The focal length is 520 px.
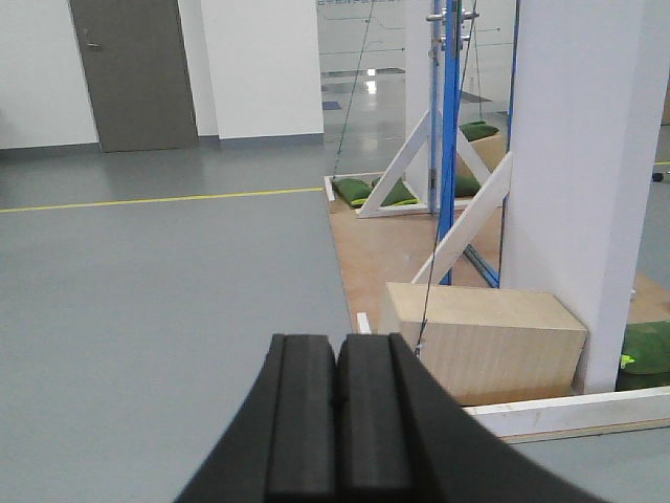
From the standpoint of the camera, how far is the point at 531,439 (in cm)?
131.3

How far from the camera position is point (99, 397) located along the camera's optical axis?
1569 mm

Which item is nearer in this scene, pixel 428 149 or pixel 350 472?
pixel 350 472

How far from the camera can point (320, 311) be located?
198.0cm

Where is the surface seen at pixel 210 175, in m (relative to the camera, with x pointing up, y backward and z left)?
(0.451, -4.014, 0.953)

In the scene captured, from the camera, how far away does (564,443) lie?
1.308 m

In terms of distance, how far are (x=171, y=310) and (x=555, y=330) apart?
1418 mm

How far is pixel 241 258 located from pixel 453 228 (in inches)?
44.53

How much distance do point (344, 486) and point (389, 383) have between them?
0.087ft

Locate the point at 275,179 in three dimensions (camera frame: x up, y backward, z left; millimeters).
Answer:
(398, -3809, 427)

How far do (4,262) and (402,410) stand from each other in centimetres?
302.5

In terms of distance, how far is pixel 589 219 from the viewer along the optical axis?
1.279 meters

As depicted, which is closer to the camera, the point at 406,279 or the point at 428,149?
the point at 406,279

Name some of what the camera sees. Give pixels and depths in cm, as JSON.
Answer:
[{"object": "white panel", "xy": [582, 158], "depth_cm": 129.0}, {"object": "blue door", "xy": [451, 137], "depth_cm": 176.7}, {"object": "wooden box", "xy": [485, 339], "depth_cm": 129.2}]

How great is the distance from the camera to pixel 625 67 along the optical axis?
1.097 meters

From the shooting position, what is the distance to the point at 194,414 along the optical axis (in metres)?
1.477

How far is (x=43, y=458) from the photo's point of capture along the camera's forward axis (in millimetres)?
1347

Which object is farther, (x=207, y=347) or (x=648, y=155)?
(x=207, y=347)
